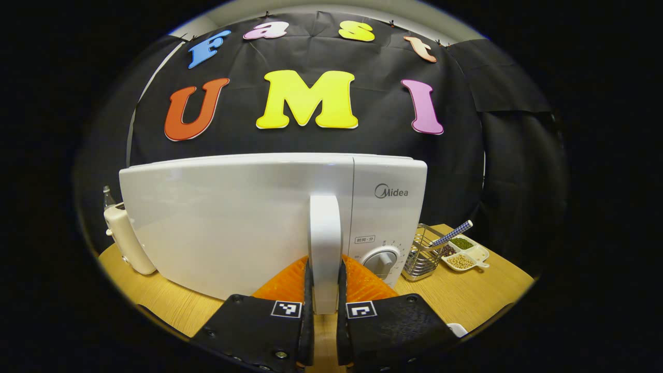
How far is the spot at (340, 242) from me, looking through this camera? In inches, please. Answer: 3.9 inches.
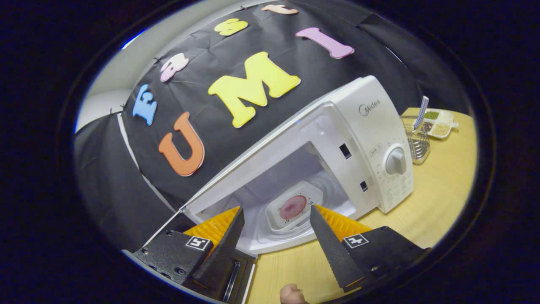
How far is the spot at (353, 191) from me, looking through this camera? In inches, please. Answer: 6.4 inches.
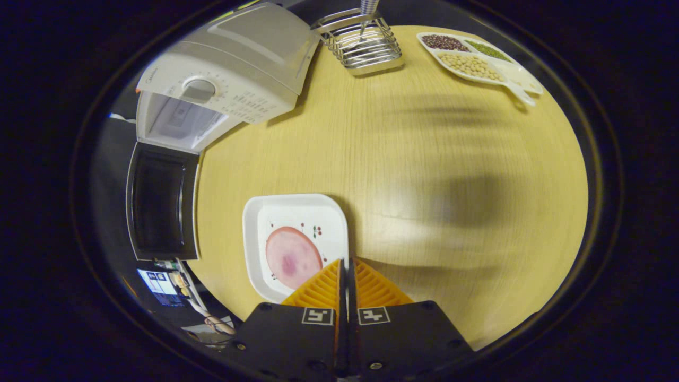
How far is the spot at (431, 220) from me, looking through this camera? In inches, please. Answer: 4.9 inches.
